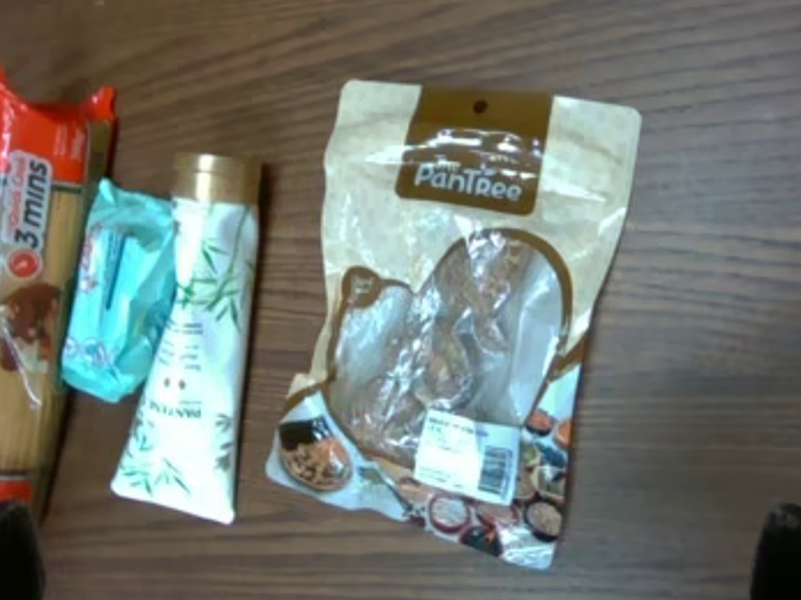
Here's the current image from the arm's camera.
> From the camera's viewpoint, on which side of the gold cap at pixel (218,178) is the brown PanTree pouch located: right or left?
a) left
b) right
b
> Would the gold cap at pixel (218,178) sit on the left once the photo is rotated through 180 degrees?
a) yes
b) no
b
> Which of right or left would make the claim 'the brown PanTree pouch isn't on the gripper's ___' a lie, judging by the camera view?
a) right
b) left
a
